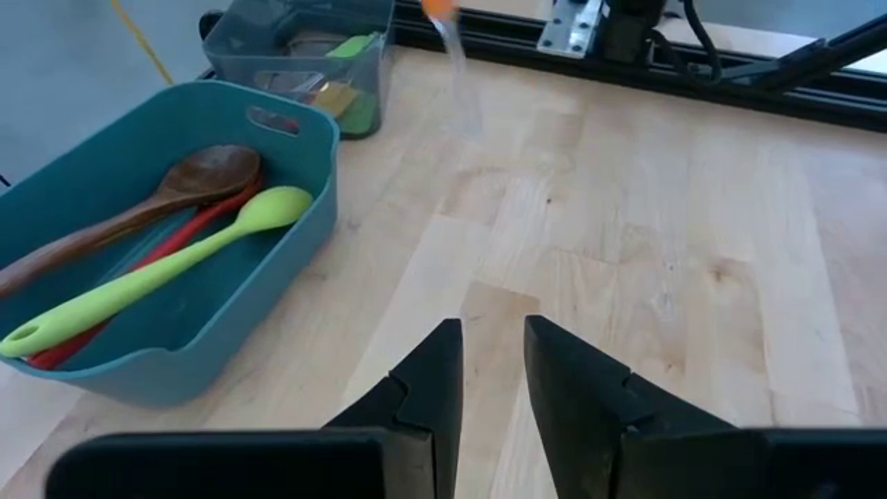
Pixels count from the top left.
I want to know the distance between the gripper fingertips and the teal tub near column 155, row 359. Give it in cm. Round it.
Around 17 centimeters.
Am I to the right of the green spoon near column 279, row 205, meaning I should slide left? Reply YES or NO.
YES.
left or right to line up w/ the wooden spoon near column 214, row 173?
Left.
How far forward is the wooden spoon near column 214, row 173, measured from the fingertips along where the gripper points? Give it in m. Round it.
Around 0.22 meters.
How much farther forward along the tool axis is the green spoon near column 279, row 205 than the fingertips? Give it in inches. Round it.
Around 8 inches.
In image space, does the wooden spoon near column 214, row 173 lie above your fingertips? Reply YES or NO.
YES.
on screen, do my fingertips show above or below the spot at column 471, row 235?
Below.
